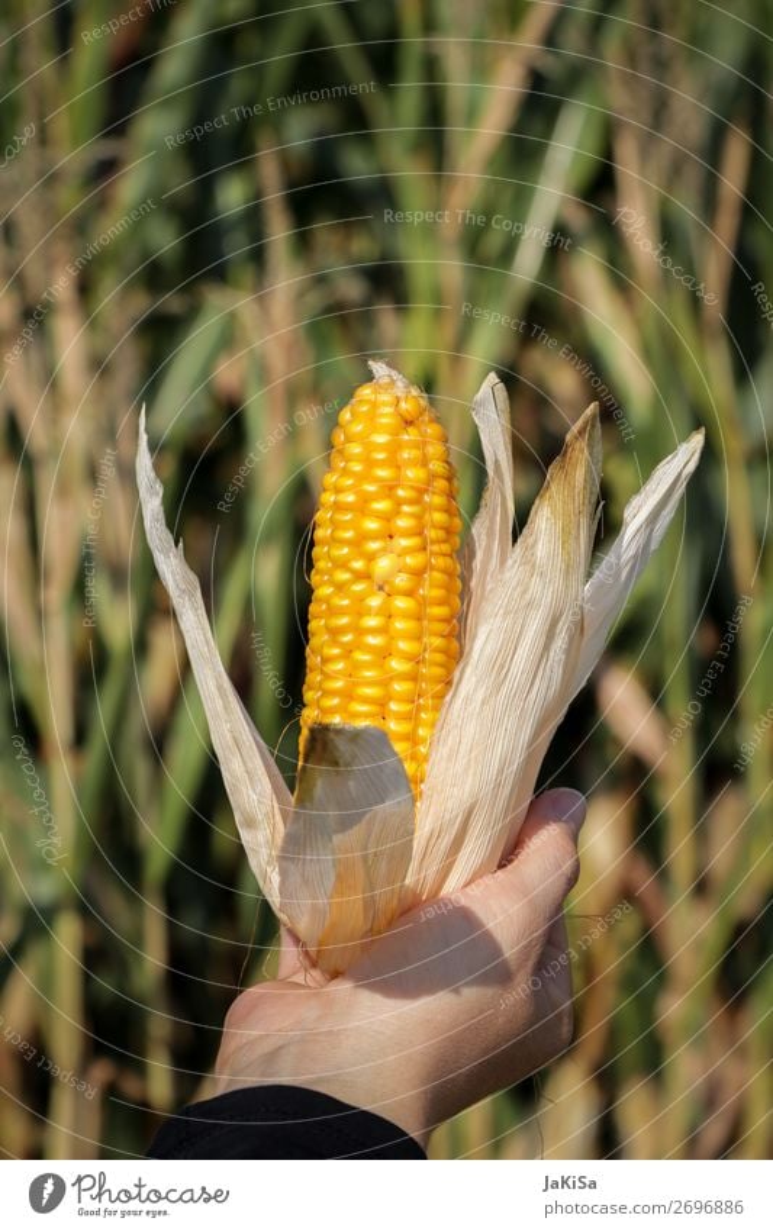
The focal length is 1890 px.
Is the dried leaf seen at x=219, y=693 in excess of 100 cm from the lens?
no
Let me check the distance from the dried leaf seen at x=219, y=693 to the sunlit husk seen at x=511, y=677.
8.9 cm
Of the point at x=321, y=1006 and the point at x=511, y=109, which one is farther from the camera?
The point at x=511, y=109 is further.
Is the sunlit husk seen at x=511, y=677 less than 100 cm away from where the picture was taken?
yes
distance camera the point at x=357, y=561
That's 56.6 cm.
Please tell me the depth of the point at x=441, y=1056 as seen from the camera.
Roughly 58.1 cm from the viewpoint.
